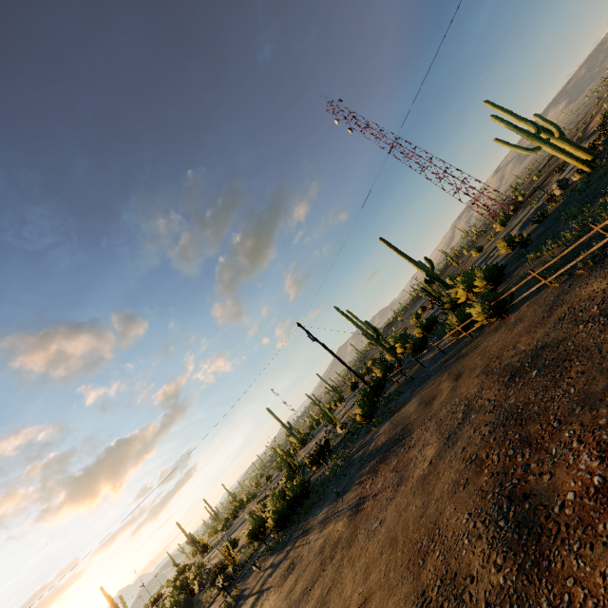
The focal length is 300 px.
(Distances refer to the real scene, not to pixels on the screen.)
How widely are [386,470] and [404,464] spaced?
124 cm

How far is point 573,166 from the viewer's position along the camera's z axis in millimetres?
39125

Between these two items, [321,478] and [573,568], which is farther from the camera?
[321,478]

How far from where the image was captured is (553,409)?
5559 millimetres

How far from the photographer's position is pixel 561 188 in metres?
26.5

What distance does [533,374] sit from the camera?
7195 millimetres

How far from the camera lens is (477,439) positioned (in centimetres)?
705

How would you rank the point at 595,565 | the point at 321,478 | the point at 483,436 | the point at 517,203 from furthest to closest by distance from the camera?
the point at 517,203 > the point at 321,478 > the point at 483,436 > the point at 595,565

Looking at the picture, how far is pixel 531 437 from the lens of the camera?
5.55 metres

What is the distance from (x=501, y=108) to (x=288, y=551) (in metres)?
34.5

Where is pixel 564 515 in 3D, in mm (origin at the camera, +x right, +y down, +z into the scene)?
(3274, 2654, 3816)

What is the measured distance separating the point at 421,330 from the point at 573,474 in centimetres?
2466

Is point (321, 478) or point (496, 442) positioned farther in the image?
point (321, 478)

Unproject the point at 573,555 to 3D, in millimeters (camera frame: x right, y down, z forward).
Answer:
(2987, 2786, 3371)

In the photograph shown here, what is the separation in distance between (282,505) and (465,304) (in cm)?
1965

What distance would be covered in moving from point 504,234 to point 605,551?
55604 millimetres

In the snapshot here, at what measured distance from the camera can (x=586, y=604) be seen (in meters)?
2.95

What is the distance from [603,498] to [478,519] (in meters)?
2.08

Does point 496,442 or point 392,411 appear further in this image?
point 392,411

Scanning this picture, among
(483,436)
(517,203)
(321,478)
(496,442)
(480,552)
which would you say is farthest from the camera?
(517,203)

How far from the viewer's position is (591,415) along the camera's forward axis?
15.3ft

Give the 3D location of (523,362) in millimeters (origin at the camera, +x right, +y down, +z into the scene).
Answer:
(5934, 1577, 8203)

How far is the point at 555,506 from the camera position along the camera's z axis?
4027 millimetres
